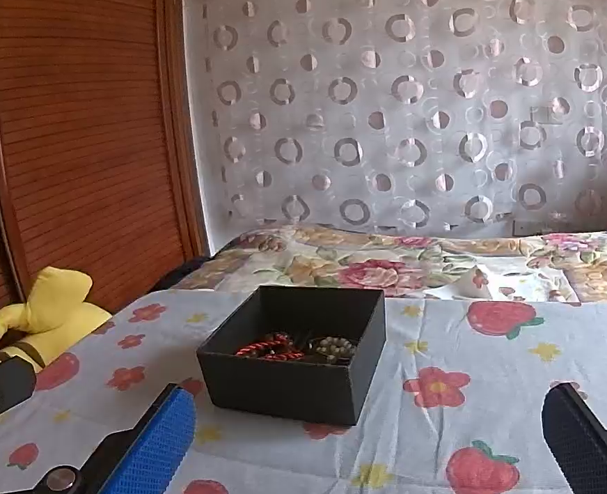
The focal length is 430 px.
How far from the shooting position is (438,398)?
1.029ft

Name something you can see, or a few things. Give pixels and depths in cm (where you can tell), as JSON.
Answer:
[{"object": "pale beads", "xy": [333, 345], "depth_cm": 36.6}, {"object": "red cord", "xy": [271, 345]}]

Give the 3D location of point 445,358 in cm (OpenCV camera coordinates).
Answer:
(12.7, 10.1, 36.3)

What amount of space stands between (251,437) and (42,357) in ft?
1.877

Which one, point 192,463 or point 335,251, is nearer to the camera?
point 192,463

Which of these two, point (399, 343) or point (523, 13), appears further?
point (523, 13)

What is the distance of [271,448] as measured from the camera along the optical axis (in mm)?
289

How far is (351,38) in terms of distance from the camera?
199.0cm

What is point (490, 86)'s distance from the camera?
184.9cm

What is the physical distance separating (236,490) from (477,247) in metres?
1.259

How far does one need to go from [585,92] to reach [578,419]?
2.207 m

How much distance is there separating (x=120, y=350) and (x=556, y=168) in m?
2.080

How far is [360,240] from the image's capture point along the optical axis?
153.5cm

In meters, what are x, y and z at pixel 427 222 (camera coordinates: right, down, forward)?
(0.642, -0.131, 2.177)

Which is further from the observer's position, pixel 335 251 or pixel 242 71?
pixel 242 71

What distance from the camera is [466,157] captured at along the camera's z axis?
200.5cm

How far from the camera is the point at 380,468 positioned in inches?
10.07

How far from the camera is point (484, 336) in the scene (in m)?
0.387
